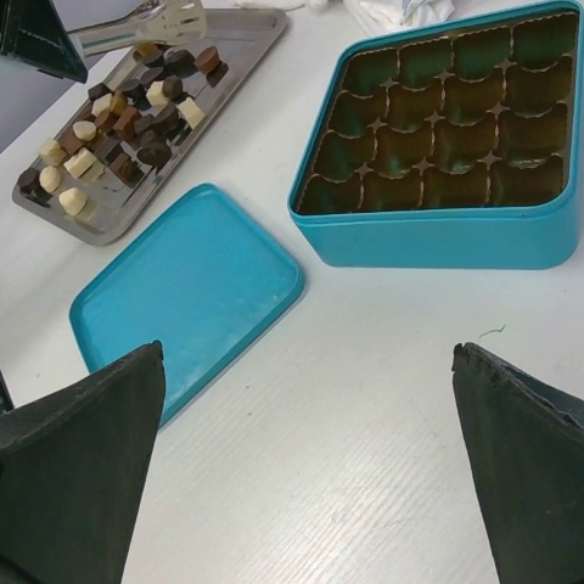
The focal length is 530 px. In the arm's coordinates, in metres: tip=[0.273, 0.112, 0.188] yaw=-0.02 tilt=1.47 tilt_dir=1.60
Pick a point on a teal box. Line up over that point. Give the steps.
Teal box: at (434, 185)
Spot straight below the gripper: (438, 489)
Offset right in the picture ≈ 0.030 m
Offset up in the picture ≈ 0.178 m
Picture right, in the arm's axes = (cos(yaw), sin(yaw)) = (cos(-0.02), sin(-0.02)) = (1.000, -0.020)
Picture up, in the arm's axes = (-sin(yaw), cos(yaw)) = (0.020, 1.000)
Move = offset right · picture right + offset up · picture up = 0.030 · (1.000, -0.020) + 0.178 · (0.020, 1.000) = (0.034, 0.177) m
Target = tip + move = (0.273, 0.112) + (0.034, 0.177) = (0.307, 0.289) m
Length of the move = √(0.034² + 0.177²) = 0.180 m
Already lined up (within 0.02 m)? 0.180 ≥ 0.02, so no
